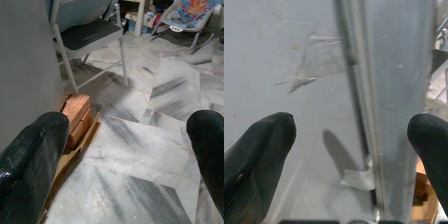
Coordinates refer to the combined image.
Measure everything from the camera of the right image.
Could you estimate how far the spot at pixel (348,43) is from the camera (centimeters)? 11.1 centimeters
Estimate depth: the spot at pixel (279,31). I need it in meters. 0.116 meters
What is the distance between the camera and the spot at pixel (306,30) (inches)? 4.6 inches
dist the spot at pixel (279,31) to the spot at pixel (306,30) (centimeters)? 1.6 centimeters
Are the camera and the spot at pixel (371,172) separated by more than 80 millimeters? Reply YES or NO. YES
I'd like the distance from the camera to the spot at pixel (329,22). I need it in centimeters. 10.7 centimeters
